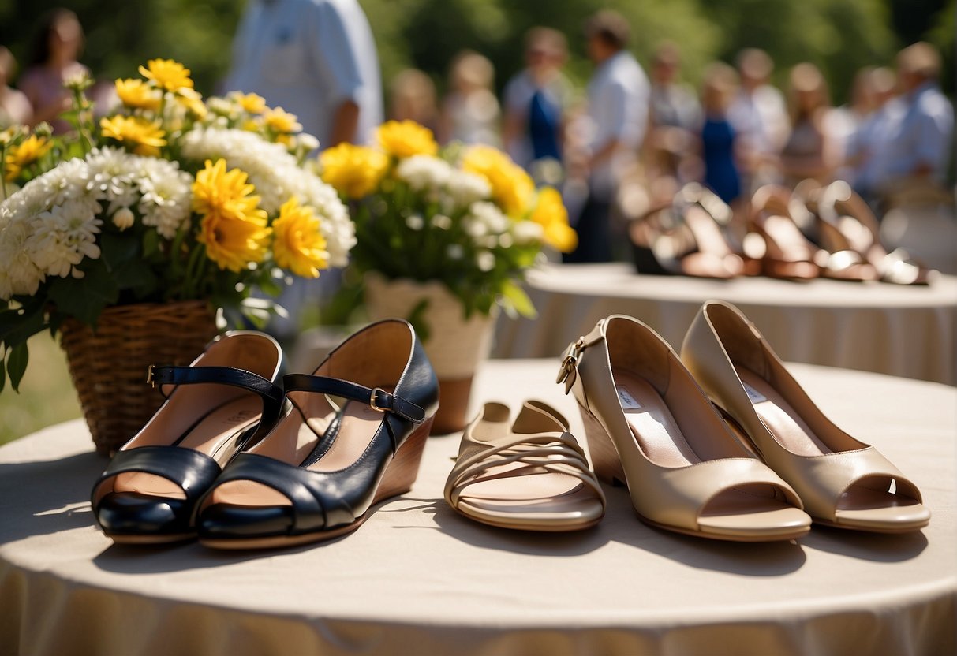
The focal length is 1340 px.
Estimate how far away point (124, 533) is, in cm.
96.7
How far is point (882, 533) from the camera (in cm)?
102.4
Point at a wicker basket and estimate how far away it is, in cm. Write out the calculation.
Pixel: (129, 362)
Edges: (84, 413), (190, 300)
Size in pixels = √((190 - 84)² + (413 - 300)²) = 155 px
True size ≈ 14.0 cm
Depth = focal length · true size / size in pixels = 1340 · 14.0 / 155 = 121.0 cm
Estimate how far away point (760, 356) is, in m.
1.229
